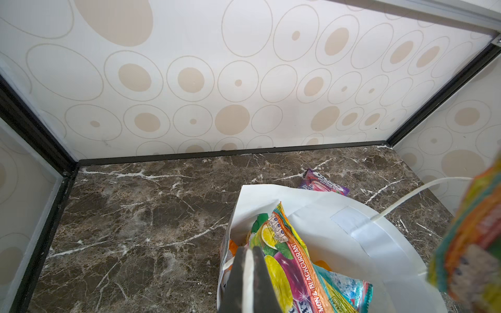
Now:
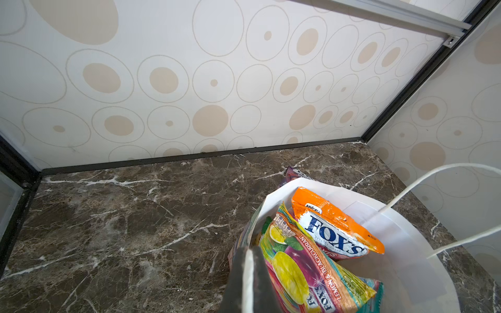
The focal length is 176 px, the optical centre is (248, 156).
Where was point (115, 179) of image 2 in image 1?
[142, 173]
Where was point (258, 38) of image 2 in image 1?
[285, 38]
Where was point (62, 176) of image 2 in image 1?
[96, 167]
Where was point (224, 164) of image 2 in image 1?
[243, 163]
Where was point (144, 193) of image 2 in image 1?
[168, 188]
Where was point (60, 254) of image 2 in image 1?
[95, 240]
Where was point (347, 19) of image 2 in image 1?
[382, 17]
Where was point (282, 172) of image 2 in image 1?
[301, 174]
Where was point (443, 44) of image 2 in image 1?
[491, 42]
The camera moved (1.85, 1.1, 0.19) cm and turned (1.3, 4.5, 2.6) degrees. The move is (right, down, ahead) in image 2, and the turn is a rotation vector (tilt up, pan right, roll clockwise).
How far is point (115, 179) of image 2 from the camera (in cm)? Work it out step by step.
Same point in image 1: (142, 173)
Lens distortion: small
With the camera's turn undone = (142, 173) rotated by (-1.3, -4.5, -2.6) degrees = (123, 183)
Shift in x = 123 - 115 = 8 px, too small to triangulate
Depth by eye: about 43.8 cm
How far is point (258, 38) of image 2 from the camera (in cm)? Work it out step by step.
Same point in image 1: (285, 38)
Lens distortion: small, but non-square pixels can throw off triangulation
Depth by eye: about 39.0 cm
